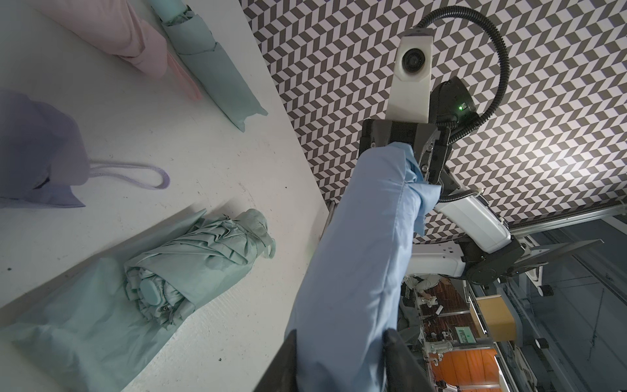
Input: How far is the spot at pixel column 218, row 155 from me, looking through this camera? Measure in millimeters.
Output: ~344 millimeters
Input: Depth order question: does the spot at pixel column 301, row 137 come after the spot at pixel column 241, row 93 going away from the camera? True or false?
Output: true
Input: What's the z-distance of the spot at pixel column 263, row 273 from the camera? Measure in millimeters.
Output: ~376 millimeters
